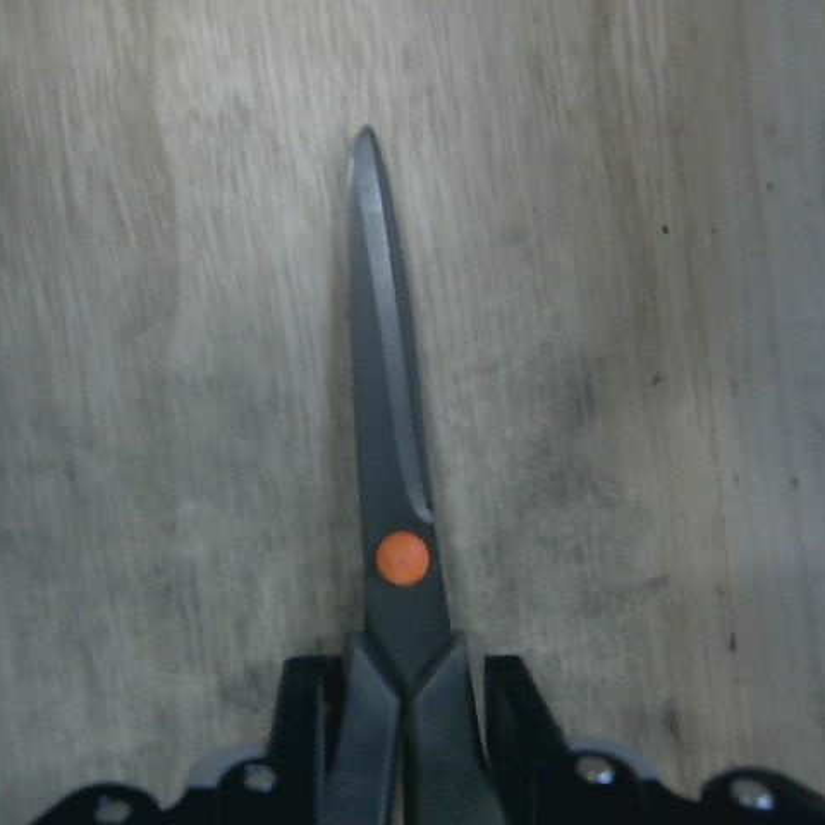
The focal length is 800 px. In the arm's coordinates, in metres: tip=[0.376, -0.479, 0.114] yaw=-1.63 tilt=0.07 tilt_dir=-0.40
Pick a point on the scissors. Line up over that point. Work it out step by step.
Scissors: pixel (380, 714)
Where the gripper would land: (403, 702)
Error right in the picture ≈ -0.005 m
Error up in the picture ≈ 0.003 m
Picture right, in the arm's axes = (cos(yaw), sin(yaw)) = (cos(-1.63), sin(-1.63)) = (-0.059, -0.998)
Picture up, in the arm's axes = (-sin(yaw), cos(yaw)) = (0.998, -0.059)
Move = error right × picture right + error up × picture up = -0.005 × (-0.059, -0.998) + 0.003 × (0.998, -0.059) = (0.003, 0.005) m
Target = tip + move = (0.376, -0.479) + (0.003, 0.005) = (0.379, -0.474) m
Distance to move = √(0.003² + 0.005²) = 0.006 m
Lined up before the move (within 0.02 m)? 0.006 < 0.02, so yes
